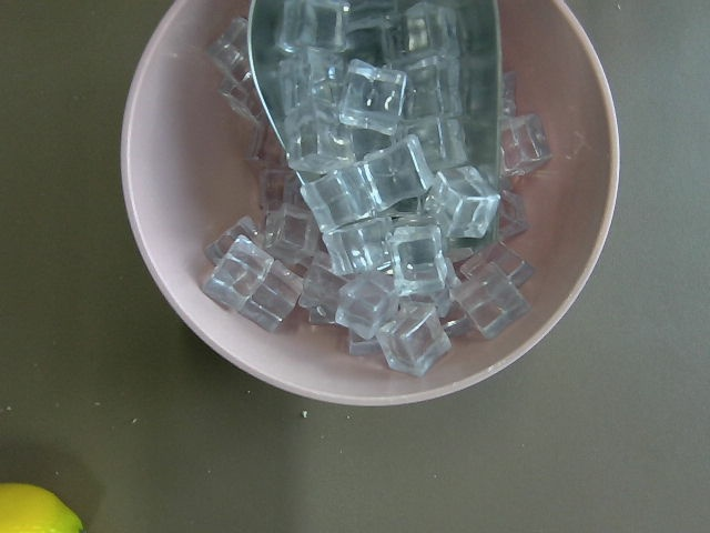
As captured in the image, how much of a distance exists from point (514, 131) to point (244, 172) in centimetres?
14.2

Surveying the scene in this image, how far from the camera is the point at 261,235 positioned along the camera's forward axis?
25.5 cm

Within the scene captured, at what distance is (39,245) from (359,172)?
0.21m

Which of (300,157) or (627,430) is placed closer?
(300,157)

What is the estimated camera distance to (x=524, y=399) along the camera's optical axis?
1.003 feet

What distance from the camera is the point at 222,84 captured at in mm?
248

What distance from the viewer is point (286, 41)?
217 millimetres

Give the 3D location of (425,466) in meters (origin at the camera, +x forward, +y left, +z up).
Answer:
(0.304, -0.041, -0.120)

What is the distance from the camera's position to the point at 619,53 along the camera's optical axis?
1.017 ft

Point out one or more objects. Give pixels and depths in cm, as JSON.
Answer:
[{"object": "pink bowl", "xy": [168, 168], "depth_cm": 22.9}, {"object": "metal scoop", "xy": [478, 66], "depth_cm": 21.0}]

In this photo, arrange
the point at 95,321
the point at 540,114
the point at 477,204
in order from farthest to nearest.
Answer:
the point at 95,321 > the point at 540,114 > the point at 477,204

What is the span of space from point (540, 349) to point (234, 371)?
0.18 meters

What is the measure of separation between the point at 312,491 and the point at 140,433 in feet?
0.35

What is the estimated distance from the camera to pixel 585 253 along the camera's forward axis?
21.2 cm

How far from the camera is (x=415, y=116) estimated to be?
21.7 centimetres

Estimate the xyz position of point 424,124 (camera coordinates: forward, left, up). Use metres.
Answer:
(0.216, -0.029, 0.059)

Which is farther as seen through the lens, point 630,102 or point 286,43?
point 630,102

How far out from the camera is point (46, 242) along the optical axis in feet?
0.99
